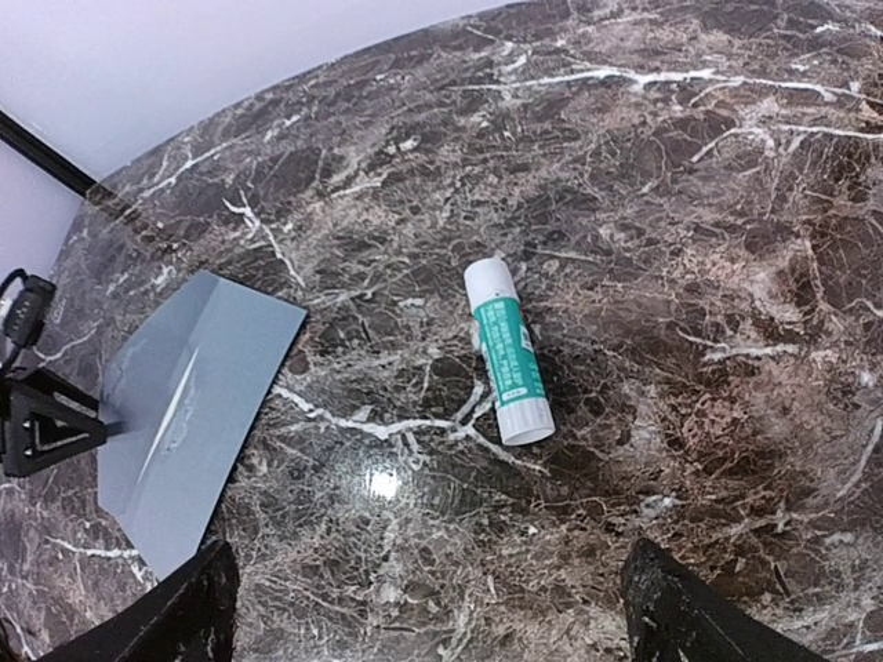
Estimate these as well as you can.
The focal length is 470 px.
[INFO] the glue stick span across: 0.9 inches.
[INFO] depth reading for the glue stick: 7.6 inches.
